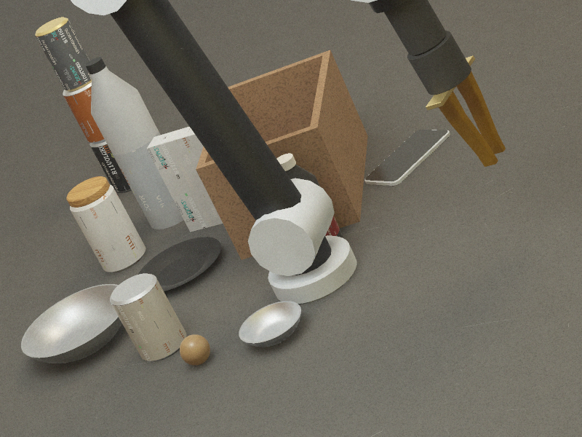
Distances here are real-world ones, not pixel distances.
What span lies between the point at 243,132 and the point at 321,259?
8.70 inches

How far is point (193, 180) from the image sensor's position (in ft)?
7.277

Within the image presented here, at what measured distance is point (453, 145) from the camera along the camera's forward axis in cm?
214.9

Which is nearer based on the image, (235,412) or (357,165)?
(235,412)

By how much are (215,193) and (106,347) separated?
0.287m

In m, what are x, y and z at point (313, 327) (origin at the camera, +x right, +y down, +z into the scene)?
(0.030, 0.149, 1.845)

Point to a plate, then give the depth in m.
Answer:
[182, 261], 2.180 m

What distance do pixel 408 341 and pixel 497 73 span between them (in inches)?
29.62

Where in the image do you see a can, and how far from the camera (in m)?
(65, 53), 2.425 m

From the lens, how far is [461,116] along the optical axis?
1703 mm

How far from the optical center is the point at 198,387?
1.832 meters

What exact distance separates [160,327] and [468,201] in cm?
48.4

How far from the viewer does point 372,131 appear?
91.50 inches

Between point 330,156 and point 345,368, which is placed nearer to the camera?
point 345,368

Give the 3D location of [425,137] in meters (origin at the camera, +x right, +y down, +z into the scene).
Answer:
(0.220, -0.132, 2.197)

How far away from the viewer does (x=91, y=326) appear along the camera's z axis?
211.5cm

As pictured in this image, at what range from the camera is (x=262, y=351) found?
72.68 inches

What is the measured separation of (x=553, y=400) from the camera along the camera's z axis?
149.8cm

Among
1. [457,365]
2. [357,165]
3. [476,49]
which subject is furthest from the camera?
[476,49]
